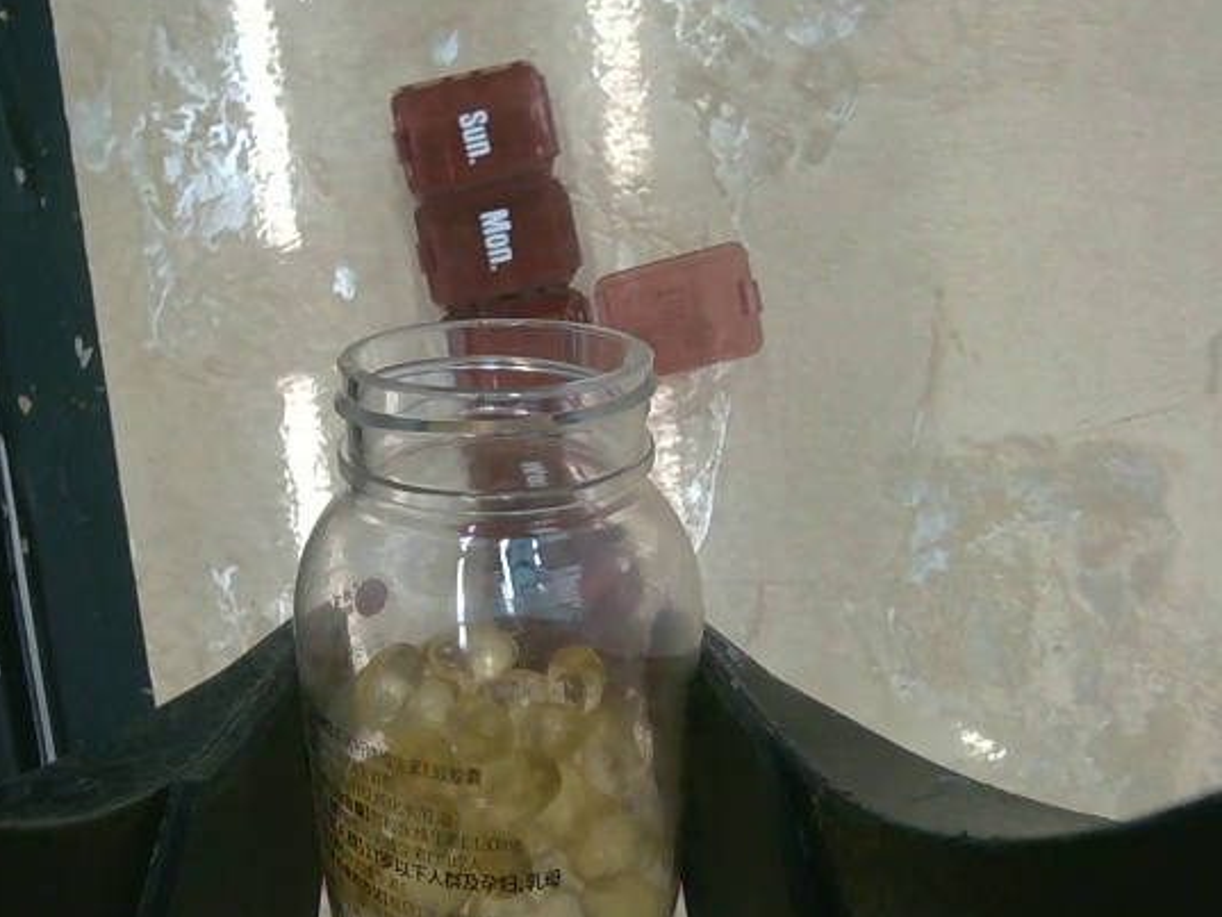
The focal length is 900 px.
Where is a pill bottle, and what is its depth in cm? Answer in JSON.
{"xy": [501, 583], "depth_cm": 9.7}
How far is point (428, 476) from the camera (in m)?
0.10
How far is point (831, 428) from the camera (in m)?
0.25
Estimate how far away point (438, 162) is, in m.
0.23
